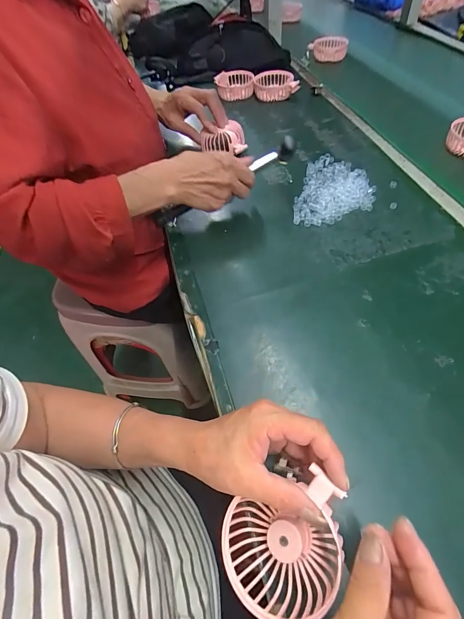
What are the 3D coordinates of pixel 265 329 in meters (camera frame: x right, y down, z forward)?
(0.045, 0.028, 0.372)

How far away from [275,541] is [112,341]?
0.714m

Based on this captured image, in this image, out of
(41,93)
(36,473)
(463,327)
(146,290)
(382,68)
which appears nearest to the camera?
(36,473)

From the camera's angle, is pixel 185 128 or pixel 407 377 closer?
pixel 407 377

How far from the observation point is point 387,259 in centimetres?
40.6

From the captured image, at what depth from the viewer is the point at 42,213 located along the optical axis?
39.5 centimetres

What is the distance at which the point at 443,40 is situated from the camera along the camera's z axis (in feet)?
2.921

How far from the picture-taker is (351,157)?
56.7cm

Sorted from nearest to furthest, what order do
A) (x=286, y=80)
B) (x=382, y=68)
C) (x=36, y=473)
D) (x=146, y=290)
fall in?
(x=36, y=473), (x=146, y=290), (x=286, y=80), (x=382, y=68)

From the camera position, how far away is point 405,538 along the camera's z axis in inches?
6.33

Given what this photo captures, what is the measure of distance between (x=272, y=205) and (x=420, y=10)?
1125 millimetres

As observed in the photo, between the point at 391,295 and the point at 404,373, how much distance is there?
10.7 centimetres

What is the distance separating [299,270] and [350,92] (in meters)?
0.871

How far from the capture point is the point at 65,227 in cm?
40.5

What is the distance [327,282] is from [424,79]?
0.883m

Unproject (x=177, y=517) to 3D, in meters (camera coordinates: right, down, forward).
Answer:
(-0.058, 0.232, 0.318)

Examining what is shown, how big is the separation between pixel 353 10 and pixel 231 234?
1.361m

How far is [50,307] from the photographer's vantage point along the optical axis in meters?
1.363

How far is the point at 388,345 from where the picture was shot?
13.00 inches

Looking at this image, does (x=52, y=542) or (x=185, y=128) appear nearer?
(x=52, y=542)

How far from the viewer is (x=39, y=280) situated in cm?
133.9

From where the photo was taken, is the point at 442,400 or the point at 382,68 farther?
the point at 382,68

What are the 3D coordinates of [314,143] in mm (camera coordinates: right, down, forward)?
(173, -334, 630)
